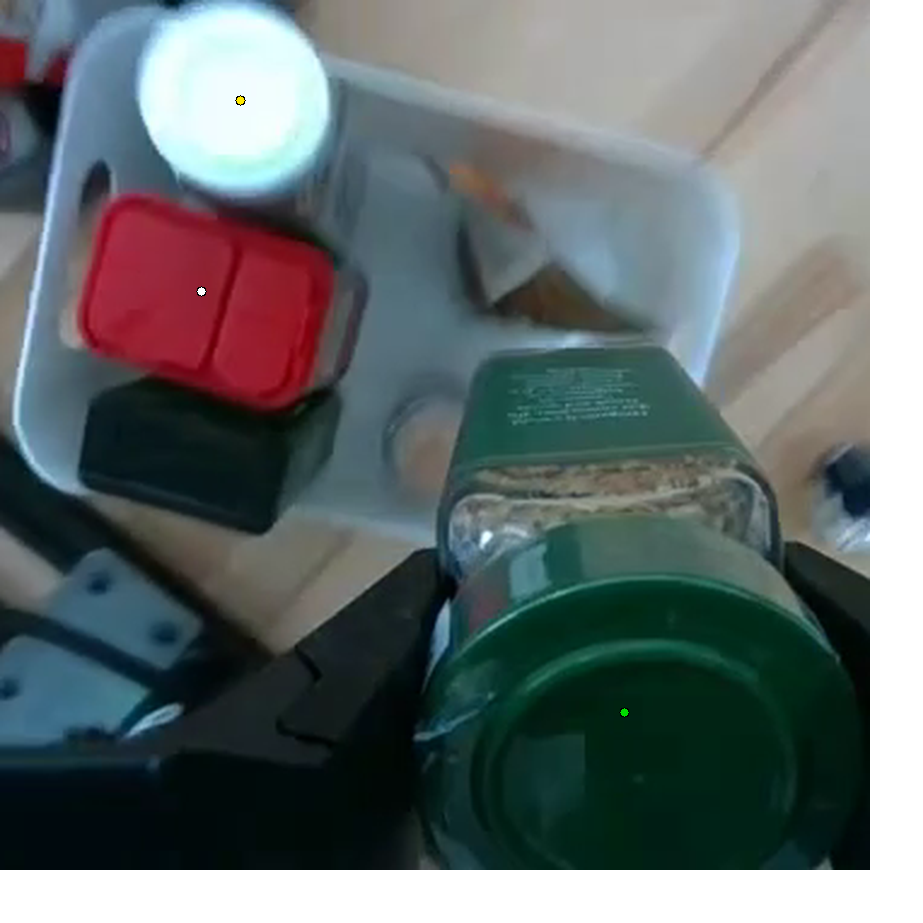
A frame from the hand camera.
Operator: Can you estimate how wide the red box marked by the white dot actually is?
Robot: Roughly 66mm.
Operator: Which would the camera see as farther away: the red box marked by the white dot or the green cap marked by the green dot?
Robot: The red box.
